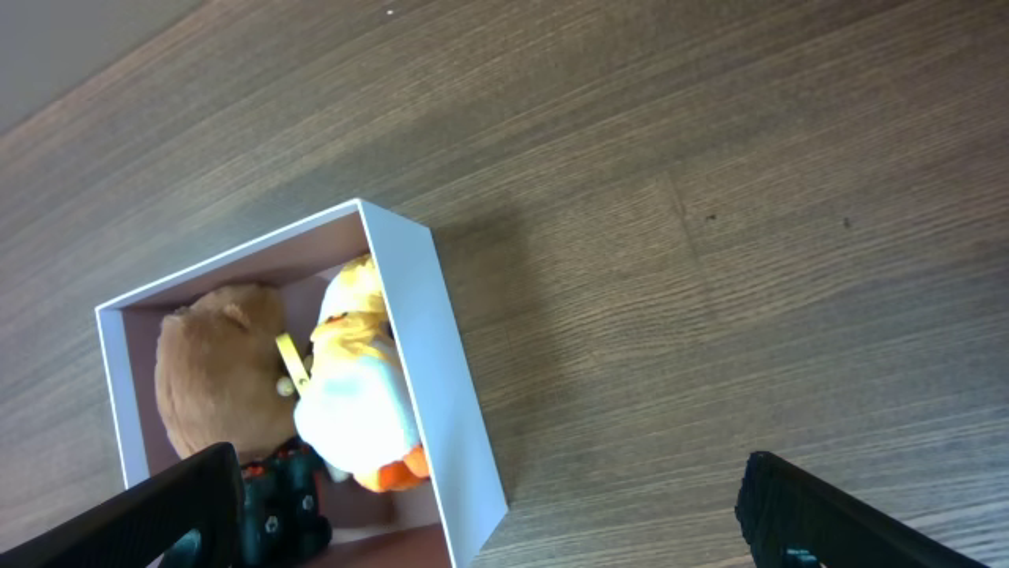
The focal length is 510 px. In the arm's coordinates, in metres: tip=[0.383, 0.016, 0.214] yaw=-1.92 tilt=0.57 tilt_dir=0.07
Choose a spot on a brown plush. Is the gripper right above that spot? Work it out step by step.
Brown plush: pixel (218, 369)
Going straight down, the gripper lands at: (594, 371)
Offset right in the image ~ -0.202 m
Offset up in the image ~ 0.001 m
Image right, in the arm's axes = (cos(yaw), sin(yaw)) = (cos(-1.92), sin(-1.92)) = (-0.342, -0.940)
Image up, in the arm's axes = (-sin(yaw), cos(yaw)) = (0.940, -0.342)
Move = offset right * image right + offset up * image up = -0.202 * (-0.342, -0.940) + 0.001 * (0.940, -0.342) = (0.070, 0.190) m
Target = tip + move = (0.383, 0.016) + (0.070, 0.190) = (0.453, 0.206) m
Length of the move = sqrt(0.070**2 + 0.190**2) = 0.202 m
Lined up (within 0.02 m)? 0.202 >= 0.02, so no
